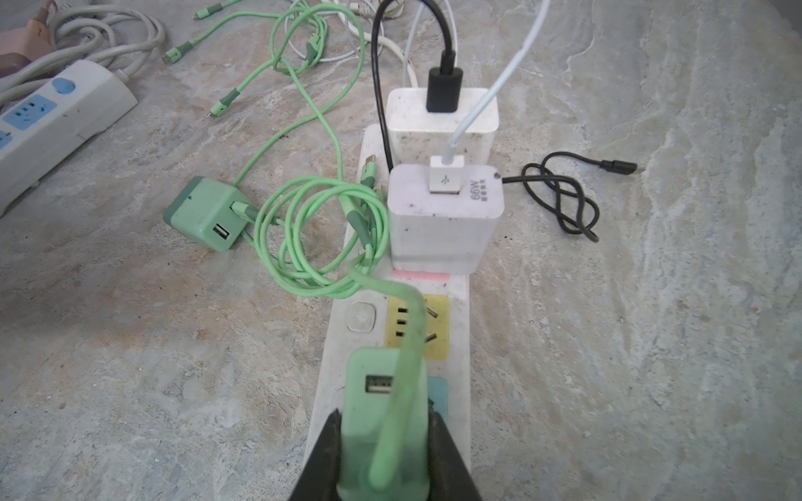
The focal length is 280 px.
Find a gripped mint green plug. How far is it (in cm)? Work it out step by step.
Pixel: (199, 213)
Edge pixels: (181, 191), (240, 233)
Span in pixels = √((240 − 181)² + (233 − 191)²) = 72 px
Real span ≈ 4.9 cm
Distance from the camera = focal length × real span ÷ span in pixels = 280 × 4.9 ÷ 72 = 19.1 cm
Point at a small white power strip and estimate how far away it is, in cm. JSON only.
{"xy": [85, 99], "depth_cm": 25.2}
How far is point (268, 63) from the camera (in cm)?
28.0
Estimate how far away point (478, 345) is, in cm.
17.3
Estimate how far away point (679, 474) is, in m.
0.145
